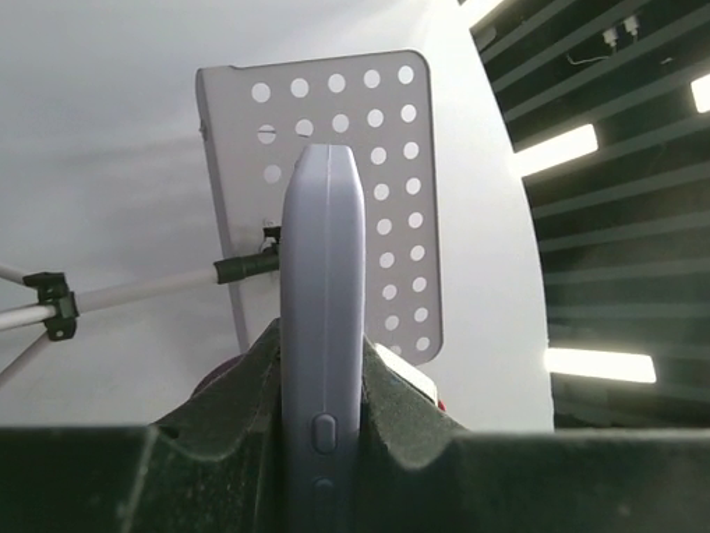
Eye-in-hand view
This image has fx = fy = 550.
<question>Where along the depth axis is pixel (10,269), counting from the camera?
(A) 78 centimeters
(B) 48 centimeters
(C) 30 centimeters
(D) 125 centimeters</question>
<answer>B</answer>
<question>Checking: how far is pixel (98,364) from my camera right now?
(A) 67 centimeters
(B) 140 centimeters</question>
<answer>A</answer>
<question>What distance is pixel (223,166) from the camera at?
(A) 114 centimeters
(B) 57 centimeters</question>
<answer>B</answer>
